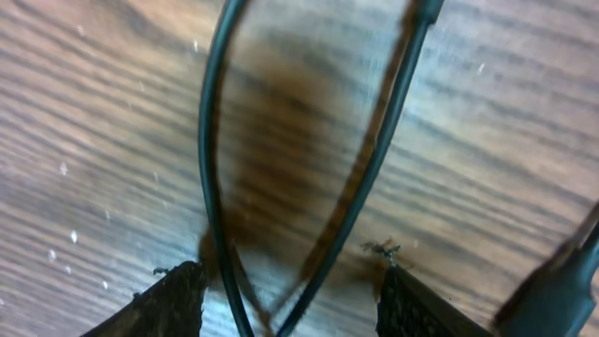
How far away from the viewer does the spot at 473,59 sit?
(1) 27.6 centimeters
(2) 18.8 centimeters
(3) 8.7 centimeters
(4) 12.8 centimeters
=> 3
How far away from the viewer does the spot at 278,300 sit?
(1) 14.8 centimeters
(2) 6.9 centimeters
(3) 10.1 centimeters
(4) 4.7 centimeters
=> 3
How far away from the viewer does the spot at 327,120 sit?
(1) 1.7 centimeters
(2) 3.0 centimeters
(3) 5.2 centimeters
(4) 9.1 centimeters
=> 4
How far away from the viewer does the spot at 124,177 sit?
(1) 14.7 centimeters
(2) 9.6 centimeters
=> 2
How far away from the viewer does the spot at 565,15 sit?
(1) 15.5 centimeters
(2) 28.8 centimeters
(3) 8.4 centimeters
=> 3
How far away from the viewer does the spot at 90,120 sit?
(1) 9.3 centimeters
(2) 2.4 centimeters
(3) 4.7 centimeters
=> 1
